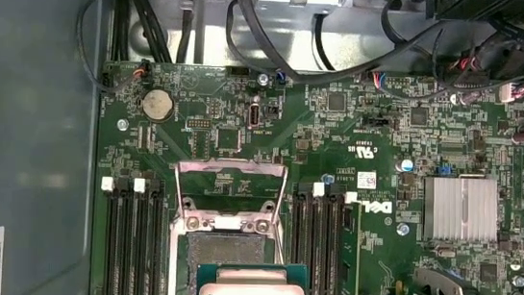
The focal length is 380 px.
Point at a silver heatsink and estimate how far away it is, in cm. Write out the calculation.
Location: (460, 204)
Edge pixels: (425, 208), (497, 210)
Size in the image = √((497 − 425)² + (210 − 208)²) = 72 px
Physical size ≈ 4.6 cm
Distance from the camera = focal length × physical size ÷ size in the image = 380 × 4.6 ÷ 72 = 24.3 cm
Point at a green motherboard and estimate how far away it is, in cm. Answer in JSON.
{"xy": [368, 156], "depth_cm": 26.3}
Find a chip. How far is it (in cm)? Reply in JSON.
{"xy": [419, 114], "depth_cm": 26.4}
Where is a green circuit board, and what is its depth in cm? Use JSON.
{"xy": [340, 135], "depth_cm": 26.3}
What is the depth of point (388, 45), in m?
0.280
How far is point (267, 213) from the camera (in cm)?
25.6
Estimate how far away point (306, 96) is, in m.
0.264
